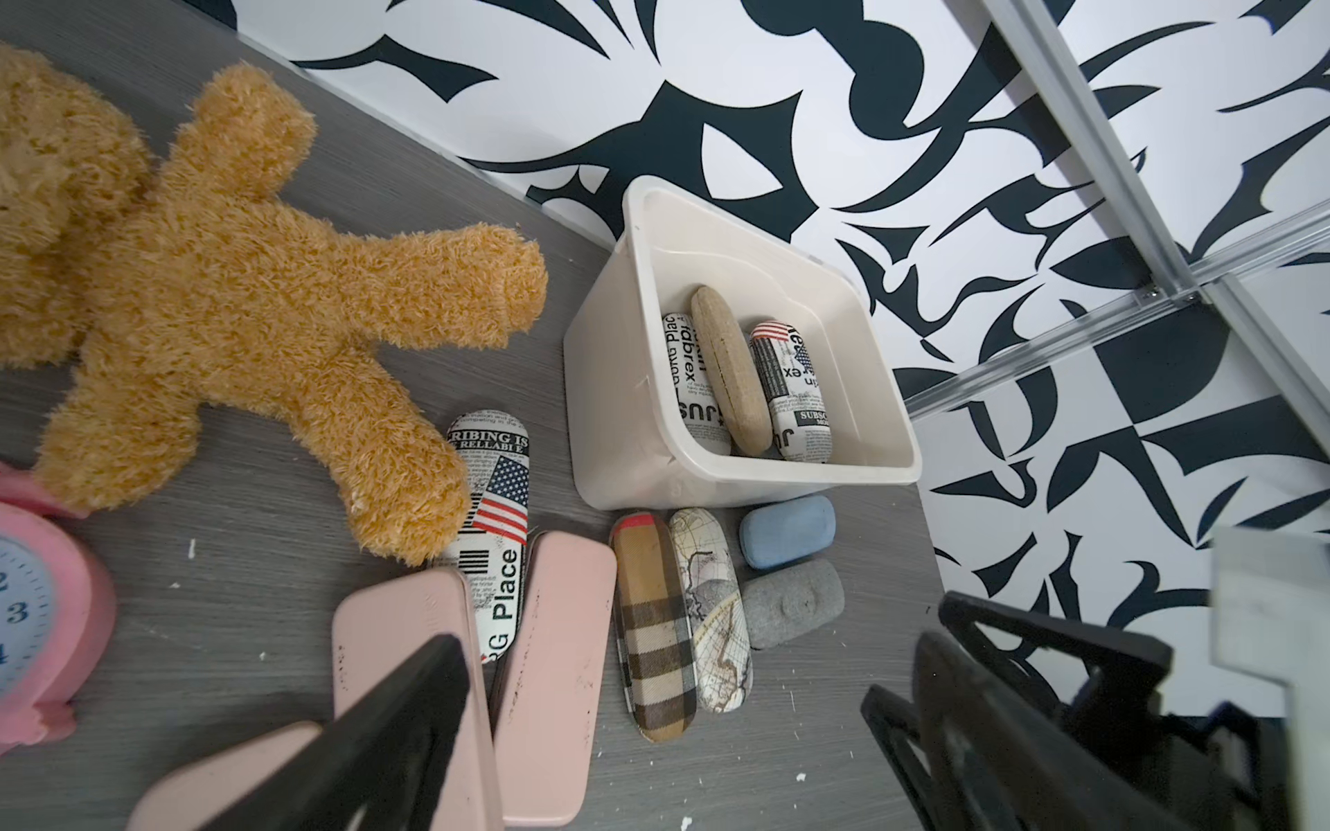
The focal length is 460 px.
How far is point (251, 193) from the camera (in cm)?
25.6
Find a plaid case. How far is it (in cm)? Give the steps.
Pixel: (653, 636)
Endpoints: (616, 631), (688, 622)
Apparent size = sqrt((688 - 616)^2 + (631 - 622)^2) = 73 px
Real size: about 5.8 cm
Distance = focal length * real size / apparent size = 460 * 5.8 / 73 = 36.5 cm
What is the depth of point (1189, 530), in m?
0.603
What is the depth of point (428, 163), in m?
0.458
